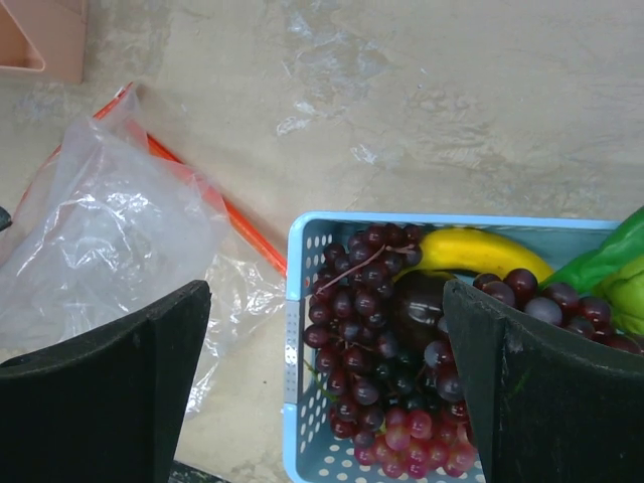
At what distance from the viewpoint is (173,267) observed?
0.395 metres

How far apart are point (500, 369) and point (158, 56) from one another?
43.1 cm

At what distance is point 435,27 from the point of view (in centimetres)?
32.4

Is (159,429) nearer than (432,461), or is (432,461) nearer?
(159,429)

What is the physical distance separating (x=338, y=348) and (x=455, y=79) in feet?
0.774

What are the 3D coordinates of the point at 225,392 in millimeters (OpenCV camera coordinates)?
(-106, 151, 406)

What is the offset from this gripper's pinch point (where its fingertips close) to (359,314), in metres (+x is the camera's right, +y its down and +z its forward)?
(0.024, 0.034, 0.142)

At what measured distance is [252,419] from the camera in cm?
40.0

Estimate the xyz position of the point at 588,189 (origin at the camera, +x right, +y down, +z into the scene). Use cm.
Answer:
(20.1, -4.4, 30.3)

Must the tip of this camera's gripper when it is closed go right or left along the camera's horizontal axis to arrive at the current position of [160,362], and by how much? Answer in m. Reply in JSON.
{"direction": "left", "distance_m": 0.044}

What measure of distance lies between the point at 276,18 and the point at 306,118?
0.097 m

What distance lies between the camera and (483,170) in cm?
32.3

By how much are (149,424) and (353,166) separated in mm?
286

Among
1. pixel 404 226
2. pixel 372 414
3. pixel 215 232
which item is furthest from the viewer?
pixel 215 232

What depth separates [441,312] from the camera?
275 millimetres

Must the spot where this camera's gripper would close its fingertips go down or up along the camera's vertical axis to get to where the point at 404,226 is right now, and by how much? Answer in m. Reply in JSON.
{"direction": "up", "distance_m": 0.031}

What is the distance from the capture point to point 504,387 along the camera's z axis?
0.099m

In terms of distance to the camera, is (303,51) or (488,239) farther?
(303,51)

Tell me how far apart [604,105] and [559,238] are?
0.347 feet

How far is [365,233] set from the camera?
0.294 m

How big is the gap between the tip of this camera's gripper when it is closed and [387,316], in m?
0.154

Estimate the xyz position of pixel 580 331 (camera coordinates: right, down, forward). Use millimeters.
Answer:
(138, 46, 214)

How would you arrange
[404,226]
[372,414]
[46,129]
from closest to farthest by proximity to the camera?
[372,414], [404,226], [46,129]

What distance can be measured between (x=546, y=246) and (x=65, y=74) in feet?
1.606

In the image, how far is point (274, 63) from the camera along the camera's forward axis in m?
0.365

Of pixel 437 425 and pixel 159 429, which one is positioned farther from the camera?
pixel 437 425

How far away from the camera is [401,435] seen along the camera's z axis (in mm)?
286
